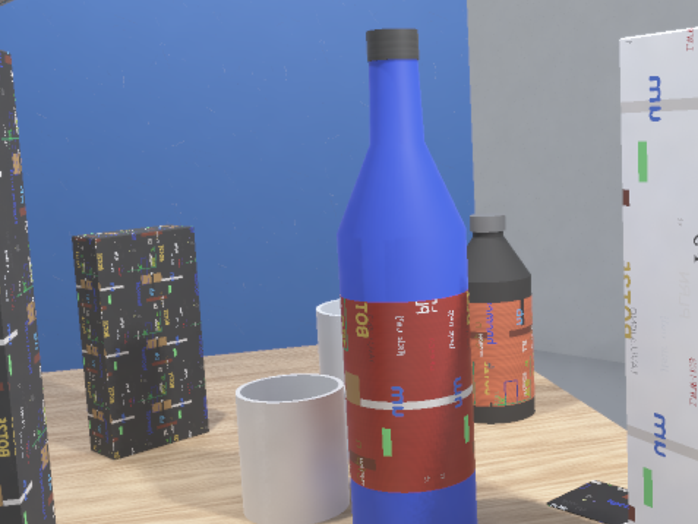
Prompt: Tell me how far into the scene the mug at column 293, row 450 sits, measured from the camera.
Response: 61 cm

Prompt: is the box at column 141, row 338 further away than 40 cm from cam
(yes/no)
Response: yes

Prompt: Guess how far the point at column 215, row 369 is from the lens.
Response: 104 cm

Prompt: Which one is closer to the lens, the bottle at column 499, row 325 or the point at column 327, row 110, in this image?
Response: the bottle at column 499, row 325

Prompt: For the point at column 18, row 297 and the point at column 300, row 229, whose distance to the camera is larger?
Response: the point at column 300, row 229

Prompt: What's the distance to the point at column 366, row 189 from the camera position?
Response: 55 cm

